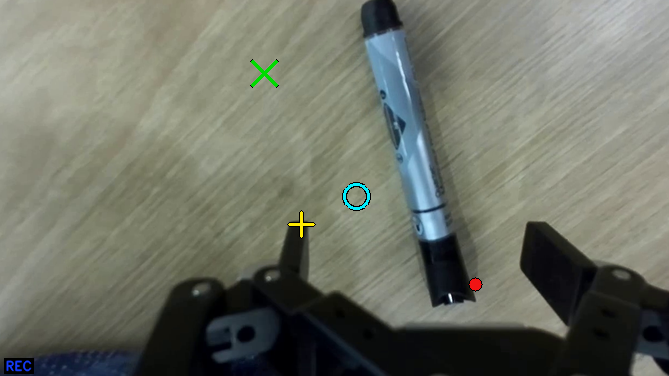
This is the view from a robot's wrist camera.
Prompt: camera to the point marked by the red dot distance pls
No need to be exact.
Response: It's roughly 19 cm from the lens.

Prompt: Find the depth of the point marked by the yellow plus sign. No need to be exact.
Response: 15 cm or so.

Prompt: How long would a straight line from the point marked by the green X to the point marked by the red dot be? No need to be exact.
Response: Close to 14 cm.

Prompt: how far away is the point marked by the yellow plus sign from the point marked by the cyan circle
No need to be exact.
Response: Somewhere around 4 cm.

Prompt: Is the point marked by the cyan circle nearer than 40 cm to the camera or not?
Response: yes

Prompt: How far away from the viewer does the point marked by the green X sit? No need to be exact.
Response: That's 17 cm.

